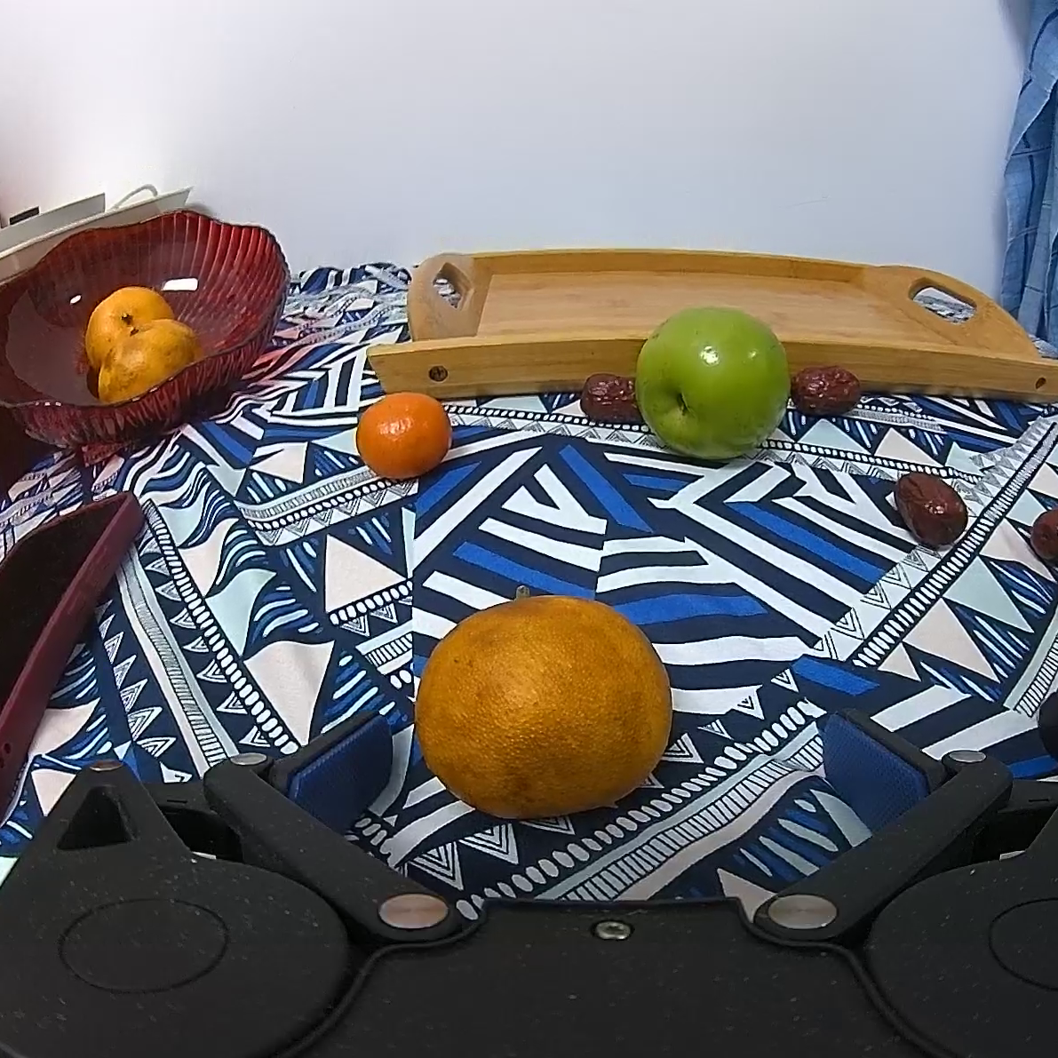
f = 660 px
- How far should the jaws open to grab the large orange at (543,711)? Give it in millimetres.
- about 47 millimetres
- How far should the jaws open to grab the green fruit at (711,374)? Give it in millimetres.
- about 56 millimetres
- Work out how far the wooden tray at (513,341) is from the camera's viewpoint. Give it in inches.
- about 10.6 inches
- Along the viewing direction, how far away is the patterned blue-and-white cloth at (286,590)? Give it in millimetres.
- about 187 millimetres
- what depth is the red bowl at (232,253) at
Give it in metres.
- about 0.359 metres
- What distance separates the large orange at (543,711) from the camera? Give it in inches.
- about 4.2 inches
